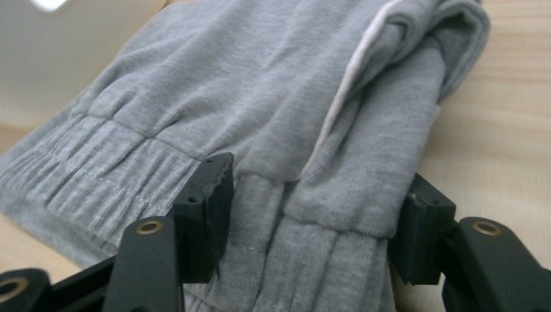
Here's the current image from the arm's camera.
Please tell me whether the surface at (312,294) or the surface at (536,187) is farther from the camera.

The surface at (536,187)

Roughly how far is the ribbed cuff layers at (312,259) from the surface at (536,187) in the actual scene? Give it in cm.

Approximately 8.7 cm

Kindly provide the distance between the surface at (463,233) and the surface at (113,147). Give it in cm.

Approximately 15.0 cm

How far back from the surface at (287,213) is the surface at (113,147) along the optical axis? Give it in cm.

Approximately 5.5 cm

I want the one farther from the camera, the surface at (463,233) or the surface at (371,63).

The surface at (371,63)

What is the true 3D distance from the surface at (312,294) to the surface at (287,213)? Give it in cm.

Approximately 2.4 cm

